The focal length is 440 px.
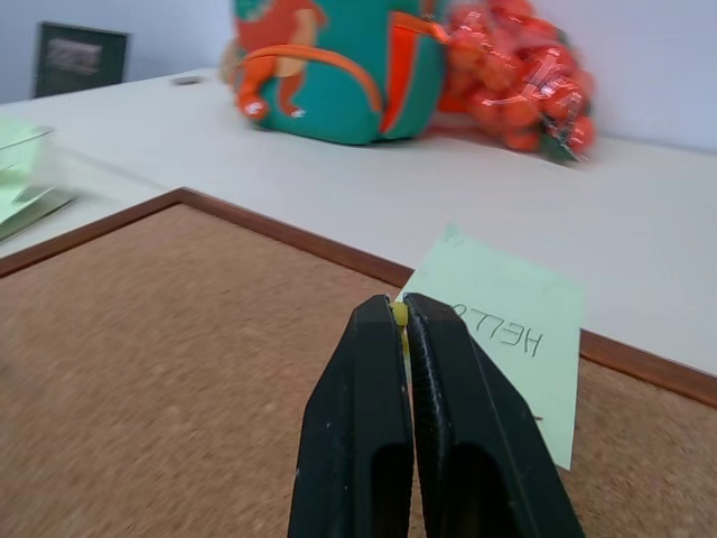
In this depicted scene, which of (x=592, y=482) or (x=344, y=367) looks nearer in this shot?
(x=344, y=367)

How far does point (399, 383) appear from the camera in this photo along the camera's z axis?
66 mm

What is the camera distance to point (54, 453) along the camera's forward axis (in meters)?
0.151

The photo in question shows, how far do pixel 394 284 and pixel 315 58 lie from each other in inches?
12.08

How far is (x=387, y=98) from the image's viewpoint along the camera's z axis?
1.419ft

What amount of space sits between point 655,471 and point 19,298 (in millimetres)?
291

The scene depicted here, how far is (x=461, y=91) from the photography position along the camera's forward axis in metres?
0.446

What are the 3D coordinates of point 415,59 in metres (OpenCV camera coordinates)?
(0.062, -0.198, 0.417)

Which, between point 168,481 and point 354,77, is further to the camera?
point 354,77

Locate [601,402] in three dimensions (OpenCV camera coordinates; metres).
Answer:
(0.099, 0.053, 0.171)

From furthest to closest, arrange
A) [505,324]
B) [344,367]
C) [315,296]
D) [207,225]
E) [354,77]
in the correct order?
[354,77] > [207,225] > [315,296] > [505,324] > [344,367]

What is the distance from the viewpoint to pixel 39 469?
0.146 m

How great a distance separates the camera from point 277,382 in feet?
0.589

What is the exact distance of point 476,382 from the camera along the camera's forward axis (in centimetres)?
6.7

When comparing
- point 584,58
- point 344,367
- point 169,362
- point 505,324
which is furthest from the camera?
point 584,58

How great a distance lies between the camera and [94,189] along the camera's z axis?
0.364 meters

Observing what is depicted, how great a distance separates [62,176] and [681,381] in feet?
1.392

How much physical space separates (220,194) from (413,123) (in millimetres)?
214

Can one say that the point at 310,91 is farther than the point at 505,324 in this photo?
Yes

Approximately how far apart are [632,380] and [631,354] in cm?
1.4

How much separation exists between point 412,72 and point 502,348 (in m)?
0.364

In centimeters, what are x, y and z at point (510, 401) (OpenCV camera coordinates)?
(2.4, 2.0, 6.6)

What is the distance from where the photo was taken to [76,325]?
0.681 feet
